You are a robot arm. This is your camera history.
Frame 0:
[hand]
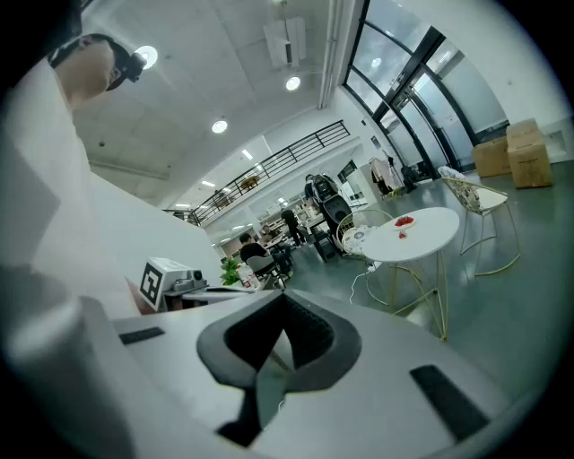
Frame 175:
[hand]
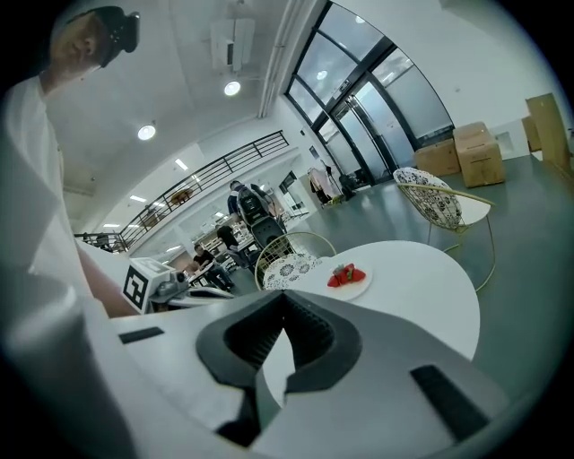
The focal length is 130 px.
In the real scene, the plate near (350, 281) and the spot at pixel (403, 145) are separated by 12.1 feet, point to point.
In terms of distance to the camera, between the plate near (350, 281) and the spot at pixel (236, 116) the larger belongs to the spot at pixel (236, 116).
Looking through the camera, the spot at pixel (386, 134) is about 7.8 feet away.
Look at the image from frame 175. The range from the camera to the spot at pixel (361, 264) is 1.2 feet.
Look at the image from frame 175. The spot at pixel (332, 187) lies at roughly 14.0 feet from the camera.
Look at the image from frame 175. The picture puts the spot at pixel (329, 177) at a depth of 13.5 feet.
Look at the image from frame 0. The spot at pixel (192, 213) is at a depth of 18.5 feet.
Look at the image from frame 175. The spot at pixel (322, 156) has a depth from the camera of 13.5 feet.
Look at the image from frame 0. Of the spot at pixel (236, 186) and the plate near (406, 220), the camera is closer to the plate near (406, 220).
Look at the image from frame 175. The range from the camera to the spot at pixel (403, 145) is 7.3 feet.
